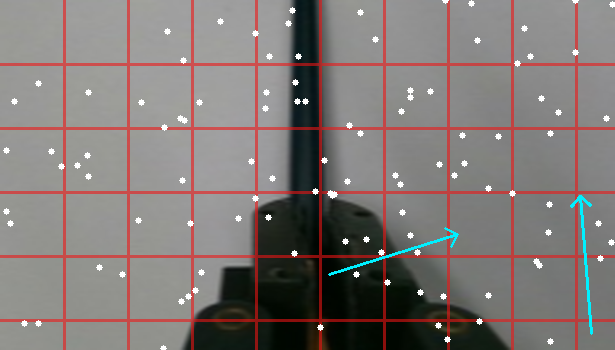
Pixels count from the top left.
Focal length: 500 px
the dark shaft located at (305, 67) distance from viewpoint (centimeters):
12.9
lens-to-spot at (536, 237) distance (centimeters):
11.3
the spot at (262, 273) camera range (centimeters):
7.4
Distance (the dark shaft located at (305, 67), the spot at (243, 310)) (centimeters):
7.7
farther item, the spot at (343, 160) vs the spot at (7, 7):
spot at (7, 7)
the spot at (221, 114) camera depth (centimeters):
13.1
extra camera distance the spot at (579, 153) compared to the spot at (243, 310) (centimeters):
4.9
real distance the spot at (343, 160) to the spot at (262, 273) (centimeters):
5.2
